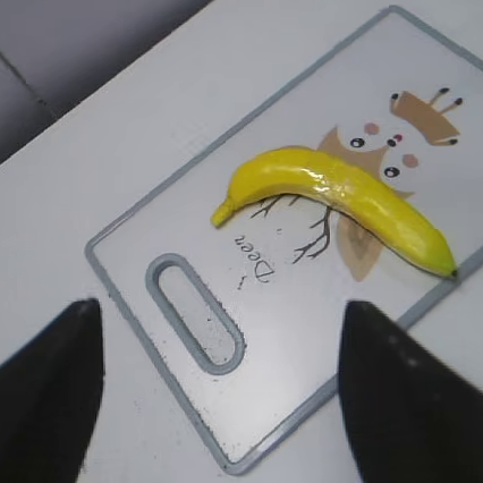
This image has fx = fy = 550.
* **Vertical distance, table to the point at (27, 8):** 0.094 m
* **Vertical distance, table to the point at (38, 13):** 0.082 m
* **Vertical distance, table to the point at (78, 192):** 0.000 m
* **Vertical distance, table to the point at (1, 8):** 0.110 m
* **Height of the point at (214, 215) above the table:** 0.018 m
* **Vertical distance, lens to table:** 0.424 m
